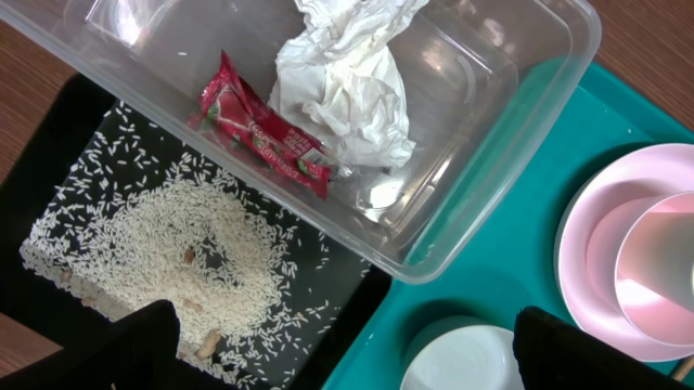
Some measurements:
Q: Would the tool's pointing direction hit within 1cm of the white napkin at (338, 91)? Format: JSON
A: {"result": false}
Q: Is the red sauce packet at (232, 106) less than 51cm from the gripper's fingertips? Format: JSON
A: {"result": true}
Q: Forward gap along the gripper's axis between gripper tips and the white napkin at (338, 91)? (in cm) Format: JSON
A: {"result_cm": 18.9}
